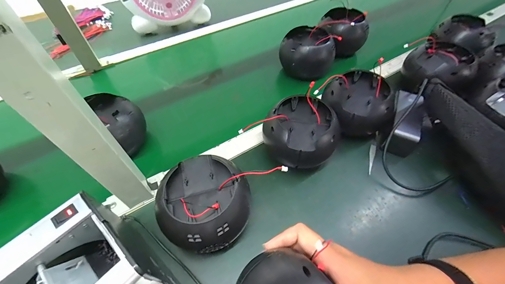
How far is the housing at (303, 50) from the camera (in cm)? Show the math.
Opposite edges: (278, 52), (335, 52)
True size ~ 14.1 cm
Apparent size = 335 - 278 = 57 px
Focal length ~ 230 px
Depth = focal length * true size / apparent size = 230 * 14.1 / 57 = 56.9 cm
